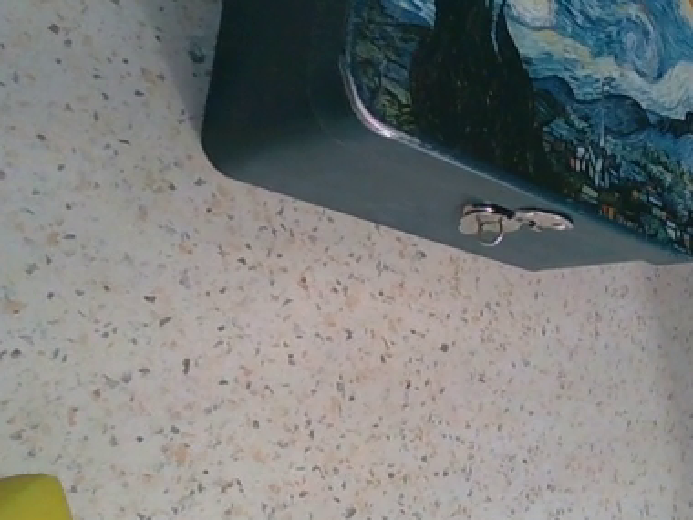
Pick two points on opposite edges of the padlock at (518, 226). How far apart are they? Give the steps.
True size ≈ 3.7 cm
Edges: (458, 226), (573, 226)
Apparent size = 573 − 458 = 115 px
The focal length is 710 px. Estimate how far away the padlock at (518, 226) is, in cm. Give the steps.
Depth = focal length × true size ÷ apparent size = 710 × 3.7 ÷ 115 = 22.8 cm
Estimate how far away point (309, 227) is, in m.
0.236
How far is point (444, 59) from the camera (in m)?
0.178
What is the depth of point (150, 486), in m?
0.192
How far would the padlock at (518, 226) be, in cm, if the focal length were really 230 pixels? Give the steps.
Depth = focal length × true size ÷ apparent size = 230 × 3.7 ÷ 115 = 7.4 cm
